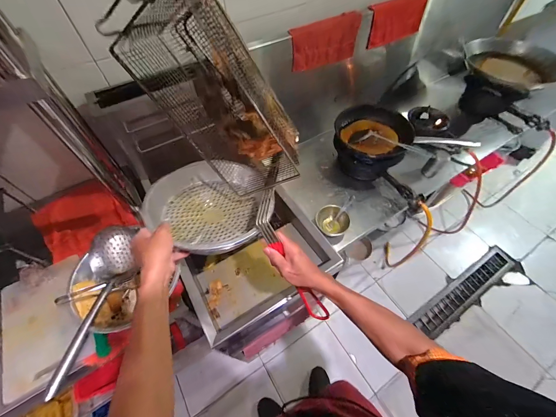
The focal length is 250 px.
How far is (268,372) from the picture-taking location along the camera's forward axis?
1.296 metres

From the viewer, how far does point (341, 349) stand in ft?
4.490

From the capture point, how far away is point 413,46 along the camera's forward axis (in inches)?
60.40

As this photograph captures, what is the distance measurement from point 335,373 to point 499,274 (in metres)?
1.278

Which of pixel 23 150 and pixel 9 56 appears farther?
pixel 23 150

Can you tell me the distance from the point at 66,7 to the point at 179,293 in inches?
29.58

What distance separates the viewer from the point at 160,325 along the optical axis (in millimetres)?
354

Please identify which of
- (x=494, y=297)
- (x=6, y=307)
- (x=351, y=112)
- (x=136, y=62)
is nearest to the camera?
(x=136, y=62)

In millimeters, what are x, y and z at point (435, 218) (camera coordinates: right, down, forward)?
(1162, 75, 1840)

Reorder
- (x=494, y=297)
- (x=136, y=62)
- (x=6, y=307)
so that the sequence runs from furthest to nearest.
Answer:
(x=494, y=297) → (x=6, y=307) → (x=136, y=62)

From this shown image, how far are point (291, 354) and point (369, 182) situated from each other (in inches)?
38.75

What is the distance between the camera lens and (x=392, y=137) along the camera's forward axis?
3.465 feet

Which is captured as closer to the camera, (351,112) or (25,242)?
(25,242)

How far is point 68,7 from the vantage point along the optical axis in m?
0.601

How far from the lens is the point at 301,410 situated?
1.776ft

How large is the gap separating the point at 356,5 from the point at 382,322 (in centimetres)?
118.5

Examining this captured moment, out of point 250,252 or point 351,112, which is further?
point 351,112

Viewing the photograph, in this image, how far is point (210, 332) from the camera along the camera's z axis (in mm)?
600

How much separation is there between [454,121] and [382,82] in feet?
1.759

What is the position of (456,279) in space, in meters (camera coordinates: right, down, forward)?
(1.112, 0.445, 1.554)

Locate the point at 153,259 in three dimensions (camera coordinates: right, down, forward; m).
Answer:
(-0.195, 0.080, 0.392)

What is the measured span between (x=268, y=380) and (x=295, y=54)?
4.958 feet

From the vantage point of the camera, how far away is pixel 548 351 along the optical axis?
4.416 feet
